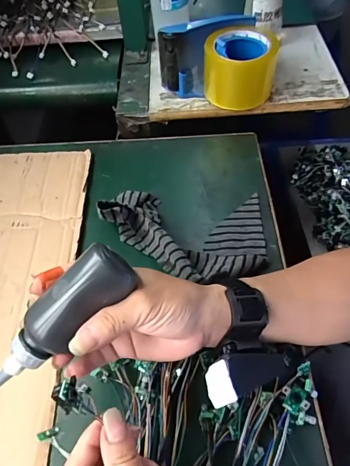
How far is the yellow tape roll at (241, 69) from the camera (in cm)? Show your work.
Endpoints: (241, 26), (241, 111)
Physical size ≈ 12.5 cm
Apparent size = 111 - 26 = 85 px
Focal length ≈ 380 px
Depth = focal length * physical size / apparent size = 380 * 12.5 / 85 = 55.9 cm
